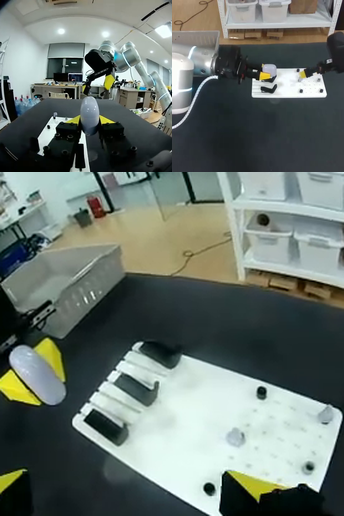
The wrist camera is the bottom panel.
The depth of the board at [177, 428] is 11.1 inches.
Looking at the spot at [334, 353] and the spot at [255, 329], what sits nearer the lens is the spot at [334, 353].
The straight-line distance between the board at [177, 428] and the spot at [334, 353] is 9.0 inches.
